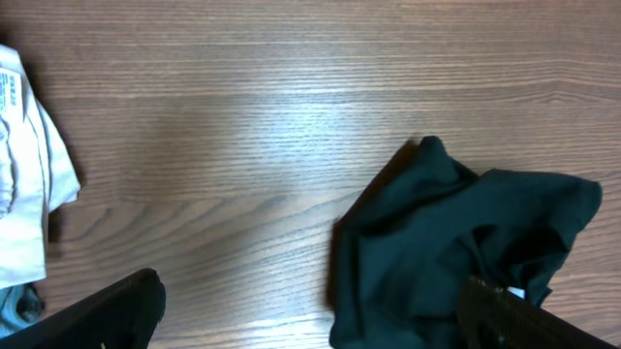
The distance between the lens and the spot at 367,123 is 0.30 m.
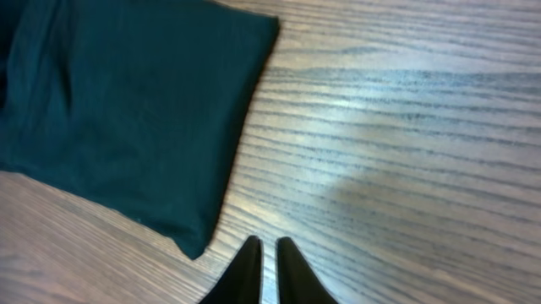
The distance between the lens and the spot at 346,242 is 0.18 m.
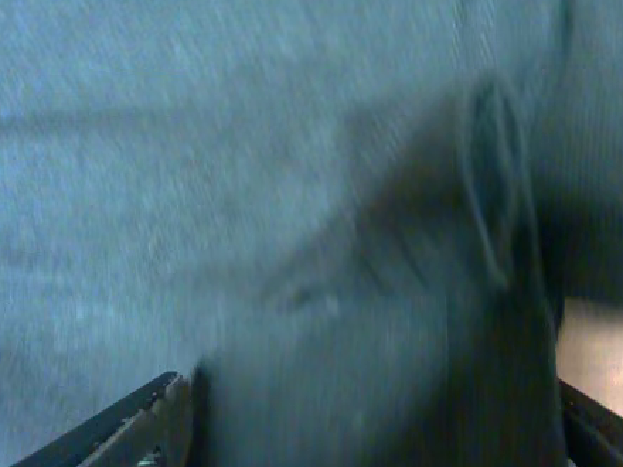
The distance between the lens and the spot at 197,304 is 0.11 m.
